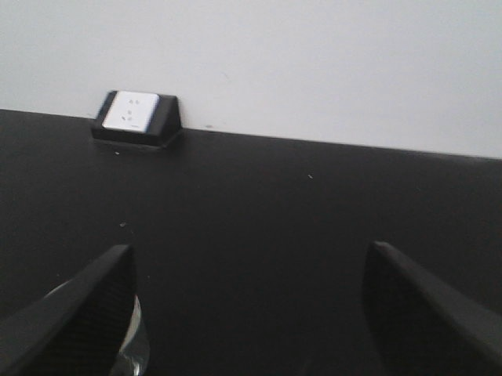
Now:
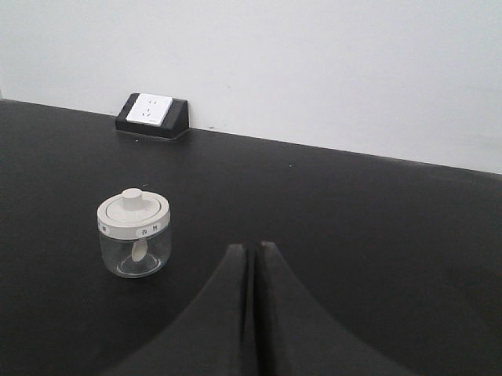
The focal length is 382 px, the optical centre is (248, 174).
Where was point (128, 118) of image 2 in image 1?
[105, 124]
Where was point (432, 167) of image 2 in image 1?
[491, 163]
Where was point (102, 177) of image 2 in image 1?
[70, 214]
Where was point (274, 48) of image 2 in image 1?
[279, 23]
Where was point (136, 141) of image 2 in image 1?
[117, 154]
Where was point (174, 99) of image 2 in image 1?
[160, 96]
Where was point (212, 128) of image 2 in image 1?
[209, 128]
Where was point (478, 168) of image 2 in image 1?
out of view
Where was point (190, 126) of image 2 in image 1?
[183, 126]
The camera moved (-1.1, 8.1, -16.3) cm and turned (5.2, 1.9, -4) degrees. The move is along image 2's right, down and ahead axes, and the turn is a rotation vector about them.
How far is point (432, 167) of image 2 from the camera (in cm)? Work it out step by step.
Match in image 1: (491, 163)
Lens distortion: small
With the camera's turn undone = (491, 163) rotated by (-5.2, -1.9, 4) degrees = (473, 214)
Shift in y = 214 - 167 = 47 px
Pixels from centre = 214 - 174 = 40 px
Depth = (focal length * move down - pixels from centre * move ahead) / shift = (382 * 8.1 - 40 * (-16.3)) / 47 = (3094.2 - (-652)) / 47 = 3746.2 / 47 = 79.7 cm
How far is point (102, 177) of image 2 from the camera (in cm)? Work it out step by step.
Match in image 1: (70, 214)
Lens distortion: small
With the camera's turn undone = (70, 214) rotated by (-5.2, -1.9, 4) degrees = (48, 237)
Shift in y = 237 - 177 = 60 px
Pixels from centre = 237 - 174 = 63 px
Depth = (focal length * move down - pixels from centre * move ahead) / shift = (382 * 8.1 - 63 * (-16.3)) / 60 = (3094.2 - (-1026.9)) / 60 = 4121.1 / 60 = 68.7 cm
